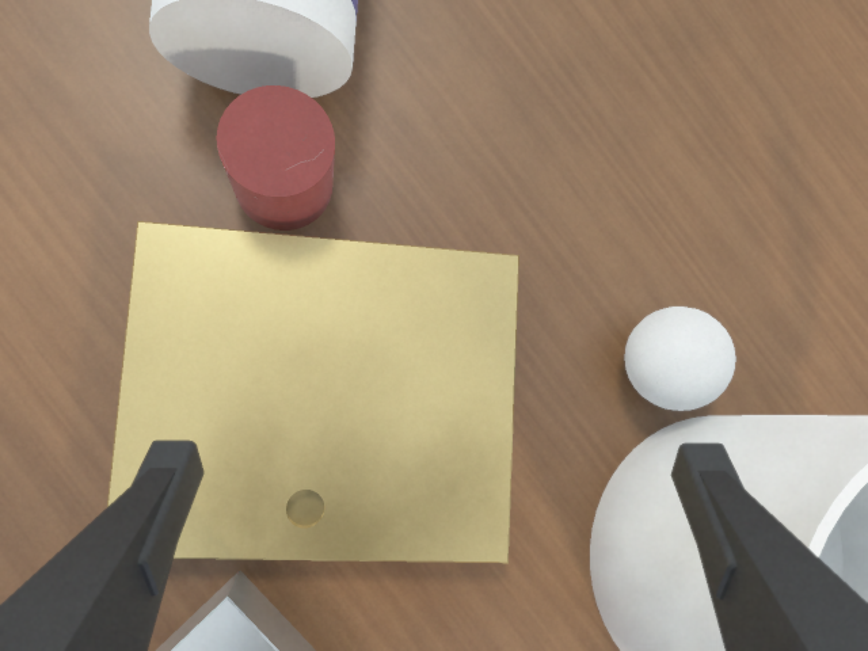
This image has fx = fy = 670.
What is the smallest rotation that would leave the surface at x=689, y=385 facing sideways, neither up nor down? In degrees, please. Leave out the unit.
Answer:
52
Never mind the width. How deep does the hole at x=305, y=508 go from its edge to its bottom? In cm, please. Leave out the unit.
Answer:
0.5
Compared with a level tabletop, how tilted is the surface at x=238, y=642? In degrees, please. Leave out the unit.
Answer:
0
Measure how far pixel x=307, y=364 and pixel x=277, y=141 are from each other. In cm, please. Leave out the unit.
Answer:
6.5
